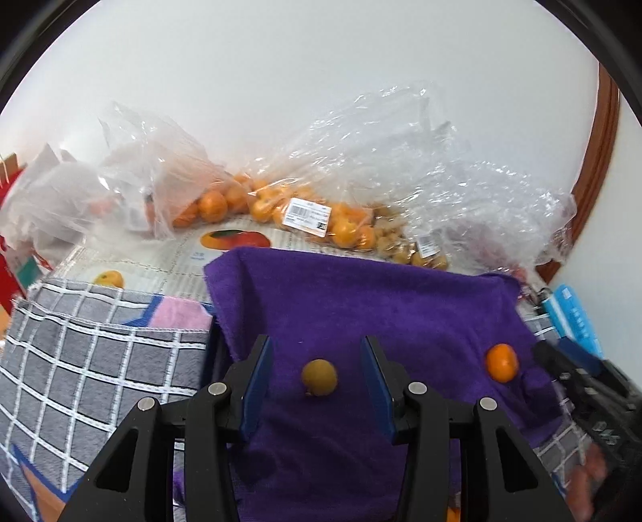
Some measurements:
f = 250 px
**Give the depth of the spot at (112,353) relative to the camera. Give it in centimetres.**
14 centimeters

**How much distance separates the camera from the purple towel near (361,305)? Give it in centimetres.**
23 centimeters

**Camera distance of the mandarin near (501,361)? Give it in centimetres.**
18 centimeters

**At which pixel can you see a small olive-brown fruit, and how far away, in centimetres?**
(319,377), 15 centimeters

**Estimate how far from the lens the spot at (167,264) is. Give it in centimetres.**
22 centimeters

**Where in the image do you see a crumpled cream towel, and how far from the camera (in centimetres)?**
This image doesn't seem to have a crumpled cream towel in it.

